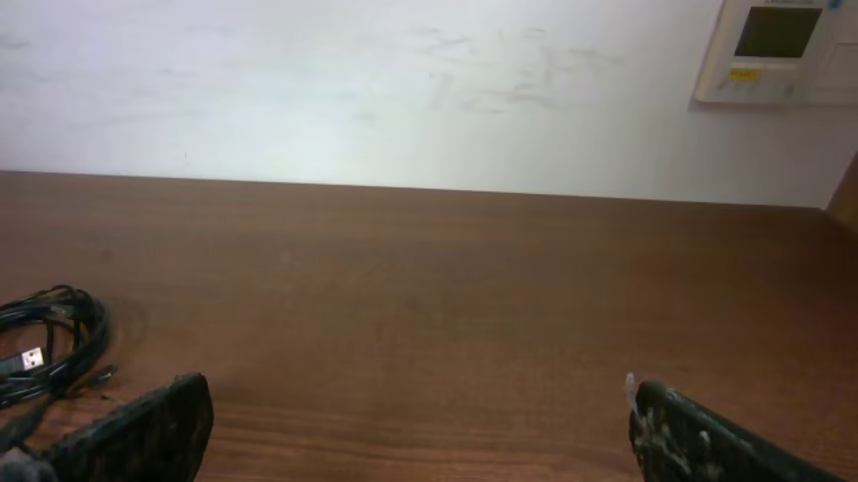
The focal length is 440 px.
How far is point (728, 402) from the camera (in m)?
0.311
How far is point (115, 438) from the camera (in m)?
0.067
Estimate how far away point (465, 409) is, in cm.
29.8
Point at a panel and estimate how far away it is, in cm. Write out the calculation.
Location: (778, 47)
Edge pixels: (742, 30), (812, 33)
Apparent size = sqrt((812 - 742)^2 + (33 - 30)^2) = 70 px
True size: about 8.0 cm
Distance = focal length * true size / apparent size = 440 * 8.0 / 70 = 50.3 cm
